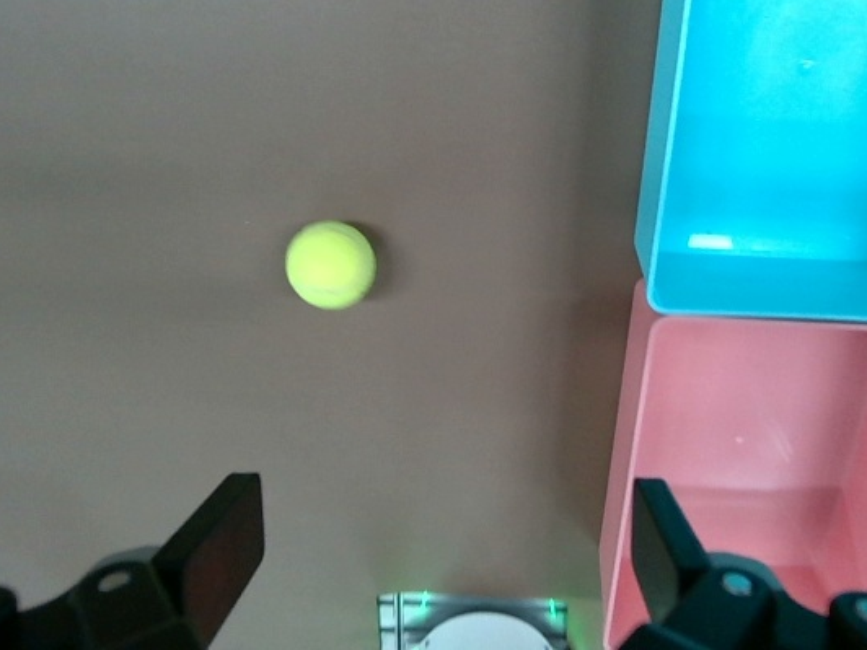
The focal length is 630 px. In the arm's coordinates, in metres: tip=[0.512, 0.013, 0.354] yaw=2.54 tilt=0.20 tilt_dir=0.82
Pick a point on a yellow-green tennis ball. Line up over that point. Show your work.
Yellow-green tennis ball: pixel (330, 263)
Spot straight below the gripper: (489, 196)
Offset right in the image ≈ -0.119 m
Offset up in the image ≈ -0.040 m
Image right, in the arm's axes = (cos(yaw), sin(yaw)) = (cos(2.54), sin(2.54)) = (-0.824, 0.566)
Image up, in the arm's axes = (-sin(yaw), cos(yaw)) = (-0.566, -0.824)
Move = offset right · image right + offset up · image up = -0.119 · (-0.824, 0.566) + (-0.040) · (-0.566, -0.824) = (0.121, -0.034) m
New position = tip + move = (0.512, 0.013) + (0.121, -0.034) = (0.633, -0.021) m
Length of the move = √(0.121² + (-0.034)²) = 0.126 m
Lined up before moving (within 0.02 m)? 0.126 ≥ 0.02, so no
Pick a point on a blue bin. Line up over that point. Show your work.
Blue bin: pixel (828, 170)
Spot straight below the gripper: (489, 196)
Offset right in the image ≈ 0.266 m
Offset up in the image ≈ 0.020 m
Image right, in the arm's axes = (cos(yaw), sin(yaw)) = (cos(2.54), sin(2.54)) = (-0.824, 0.566)
Image up, in the arm's axes = (-sin(yaw), cos(yaw)) = (-0.566, -0.824)
Move = offset right · image right + offset up · image up = 0.266 · (-0.824, 0.566) + 0.020 · (-0.566, -0.824) = (-0.231, 0.134) m
New position = tip + move = (0.512, 0.013) + (-0.231, 0.134) = (0.281, 0.147) m
Length of the move = √((-0.231)² + 0.134²) = 0.267 m
Lined up before moving (within 0.02 m)? 0.267 ≥ 0.02, so no
